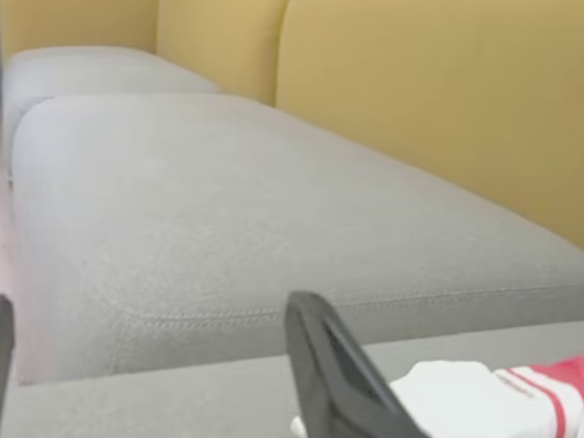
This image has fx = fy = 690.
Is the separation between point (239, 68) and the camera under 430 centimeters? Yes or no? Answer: Yes.
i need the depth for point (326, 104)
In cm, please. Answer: 146.2 centimeters.
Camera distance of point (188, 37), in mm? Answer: 2269 millimeters.
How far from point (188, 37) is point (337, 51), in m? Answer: 0.986 meters.
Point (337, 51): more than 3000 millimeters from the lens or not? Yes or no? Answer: No.
